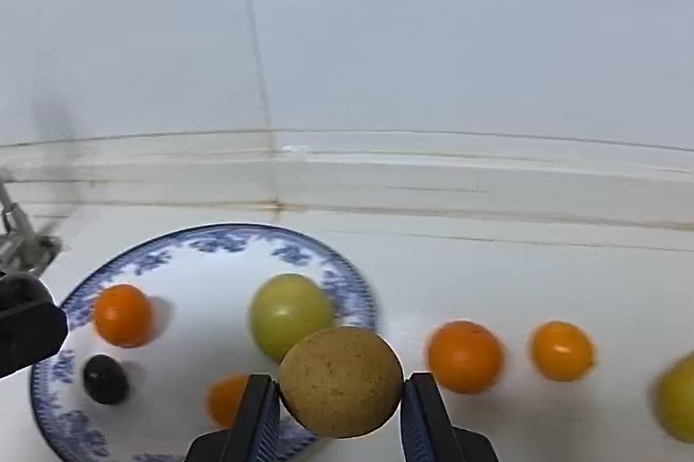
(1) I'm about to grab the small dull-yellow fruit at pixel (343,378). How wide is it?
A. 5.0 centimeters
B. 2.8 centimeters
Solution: B
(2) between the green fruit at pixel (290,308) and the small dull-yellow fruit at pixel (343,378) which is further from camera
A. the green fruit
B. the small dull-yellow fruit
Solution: A
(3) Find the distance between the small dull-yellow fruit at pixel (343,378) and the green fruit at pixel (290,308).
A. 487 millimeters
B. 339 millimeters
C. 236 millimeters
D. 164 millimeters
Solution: D
